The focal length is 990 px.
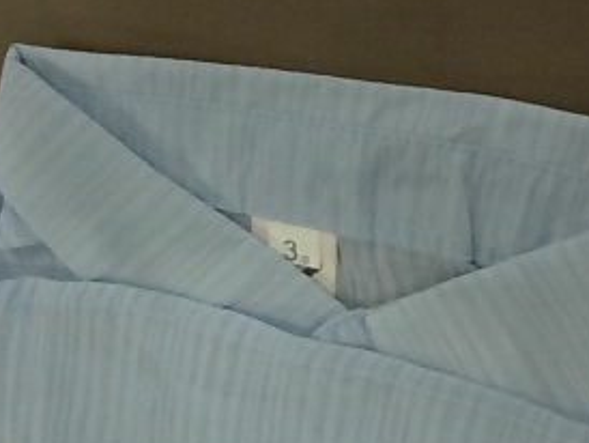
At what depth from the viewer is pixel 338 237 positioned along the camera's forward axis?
0.867 feet

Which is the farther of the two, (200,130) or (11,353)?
(11,353)

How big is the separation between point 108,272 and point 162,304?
20 mm

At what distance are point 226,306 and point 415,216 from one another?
63mm

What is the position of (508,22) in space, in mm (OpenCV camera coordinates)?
(51, -48, 235)

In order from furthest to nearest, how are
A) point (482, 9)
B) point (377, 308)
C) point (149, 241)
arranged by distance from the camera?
point (149, 241) > point (377, 308) > point (482, 9)

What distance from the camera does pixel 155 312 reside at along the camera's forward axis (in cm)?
29.1

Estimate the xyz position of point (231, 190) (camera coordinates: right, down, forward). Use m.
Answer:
(-0.017, -0.009, 0.272)

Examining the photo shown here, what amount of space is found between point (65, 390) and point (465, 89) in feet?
0.51

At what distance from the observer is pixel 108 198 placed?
287 millimetres

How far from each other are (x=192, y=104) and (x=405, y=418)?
103 millimetres

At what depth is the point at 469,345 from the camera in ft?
0.84

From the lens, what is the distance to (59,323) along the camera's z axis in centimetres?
30.5

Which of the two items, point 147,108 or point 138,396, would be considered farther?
point 138,396

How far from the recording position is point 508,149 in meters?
0.24

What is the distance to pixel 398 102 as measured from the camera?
248mm

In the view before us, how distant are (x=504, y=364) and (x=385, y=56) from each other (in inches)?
3.31

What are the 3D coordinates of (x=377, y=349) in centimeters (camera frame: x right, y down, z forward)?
(2.2, 3.4, 26.8)

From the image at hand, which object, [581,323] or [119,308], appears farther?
[119,308]

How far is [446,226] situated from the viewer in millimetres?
252

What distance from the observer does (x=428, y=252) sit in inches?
10.08

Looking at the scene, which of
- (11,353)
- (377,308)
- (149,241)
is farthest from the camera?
(11,353)
